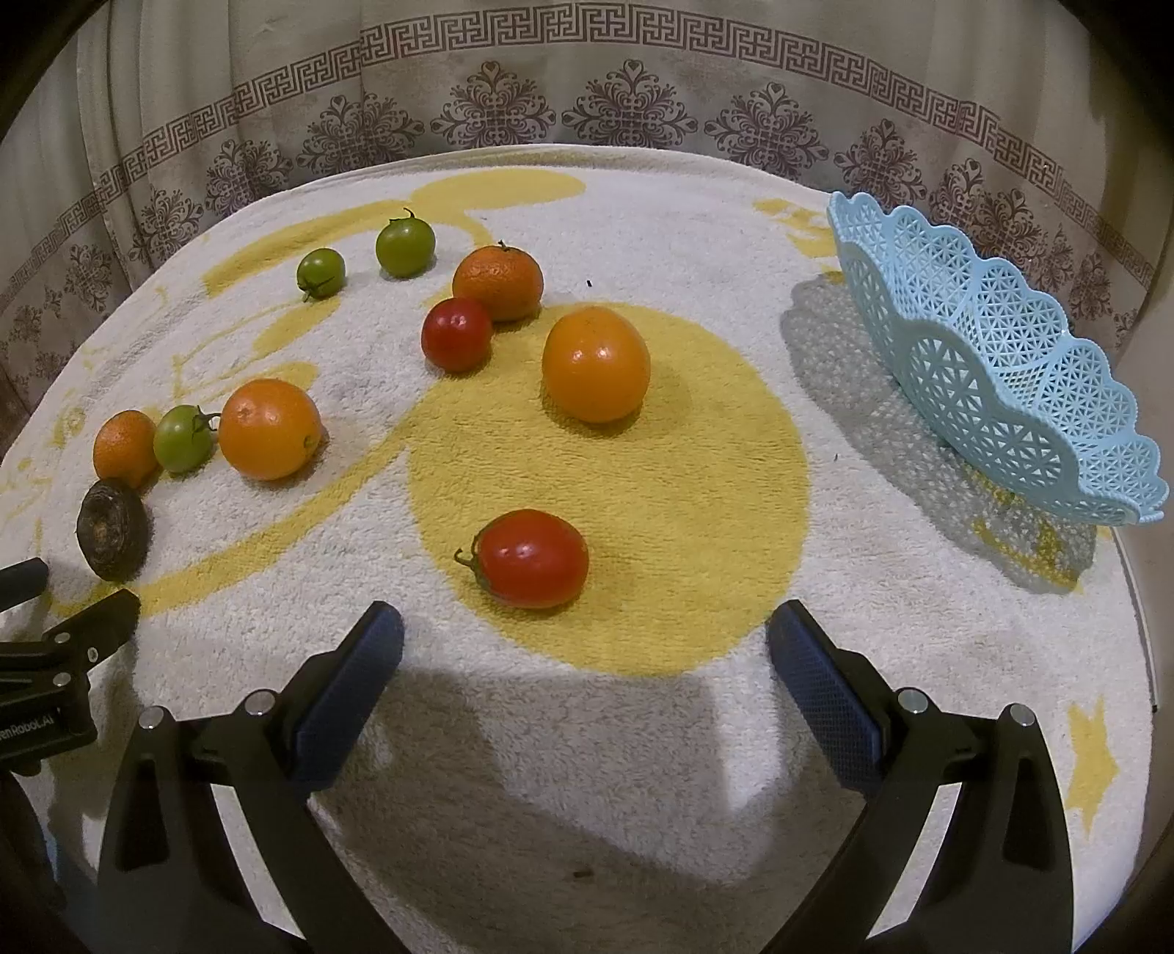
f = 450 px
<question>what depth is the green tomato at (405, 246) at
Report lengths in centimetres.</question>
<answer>20.6</answer>
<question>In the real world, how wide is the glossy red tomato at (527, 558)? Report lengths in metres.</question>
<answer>0.025</answer>
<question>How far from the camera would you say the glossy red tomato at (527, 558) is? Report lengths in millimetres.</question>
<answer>100</answer>
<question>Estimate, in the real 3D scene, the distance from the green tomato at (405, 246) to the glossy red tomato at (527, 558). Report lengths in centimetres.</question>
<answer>19.6</answer>
